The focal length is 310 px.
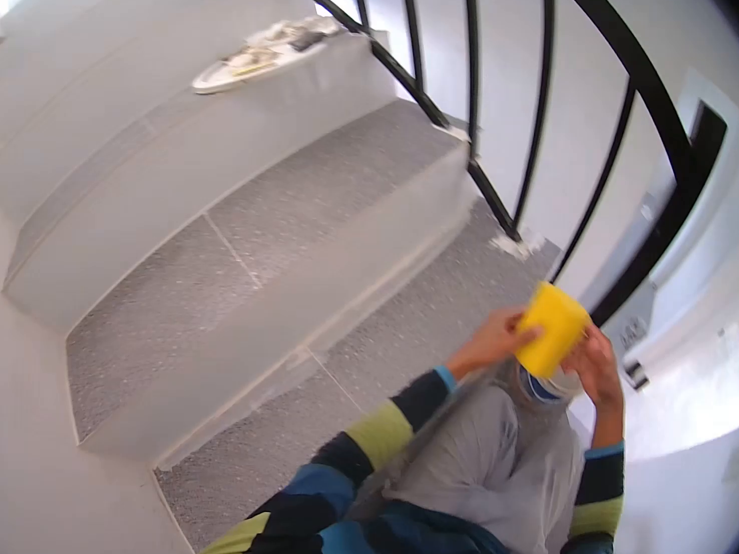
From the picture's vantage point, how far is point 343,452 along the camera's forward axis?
36.2 cm

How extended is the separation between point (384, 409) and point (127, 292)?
1.741ft

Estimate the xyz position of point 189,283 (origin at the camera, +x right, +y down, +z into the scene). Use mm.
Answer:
(-306, 8, 461)

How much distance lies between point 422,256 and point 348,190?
23.9 cm

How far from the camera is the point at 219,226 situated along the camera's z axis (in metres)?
0.530

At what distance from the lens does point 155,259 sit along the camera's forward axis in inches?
20.08

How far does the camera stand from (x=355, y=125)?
0.663 m

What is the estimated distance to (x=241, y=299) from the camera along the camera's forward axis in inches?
17.18

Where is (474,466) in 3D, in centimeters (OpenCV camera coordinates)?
(21.8, 36.7, 49.9)

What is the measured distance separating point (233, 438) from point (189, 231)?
0.426 metres

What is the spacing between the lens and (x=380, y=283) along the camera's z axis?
2.102 ft

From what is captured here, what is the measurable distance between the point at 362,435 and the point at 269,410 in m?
0.246

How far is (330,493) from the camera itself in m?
0.283

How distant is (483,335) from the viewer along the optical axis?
409 millimetres

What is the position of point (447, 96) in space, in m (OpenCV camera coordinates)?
(0.176, -0.384, 0.563)

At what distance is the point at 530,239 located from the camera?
26.83 inches

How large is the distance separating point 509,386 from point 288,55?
91.3 cm
